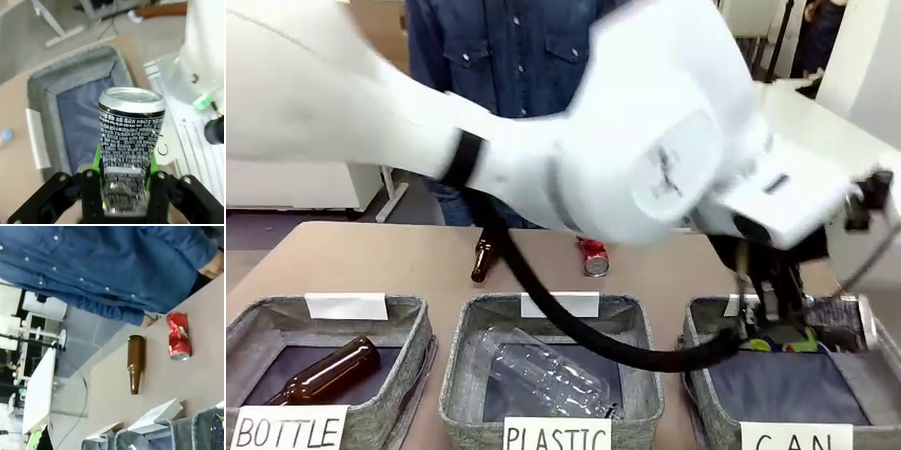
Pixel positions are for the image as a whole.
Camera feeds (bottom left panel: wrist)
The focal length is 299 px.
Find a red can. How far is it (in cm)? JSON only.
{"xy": [179, 335], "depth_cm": 73.9}
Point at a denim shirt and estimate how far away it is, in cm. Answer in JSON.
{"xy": [95, 240], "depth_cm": 71.8}
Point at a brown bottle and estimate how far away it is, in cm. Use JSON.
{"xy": [134, 364], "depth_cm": 92.5}
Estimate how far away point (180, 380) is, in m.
0.767
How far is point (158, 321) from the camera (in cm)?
92.5
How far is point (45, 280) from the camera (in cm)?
84.0
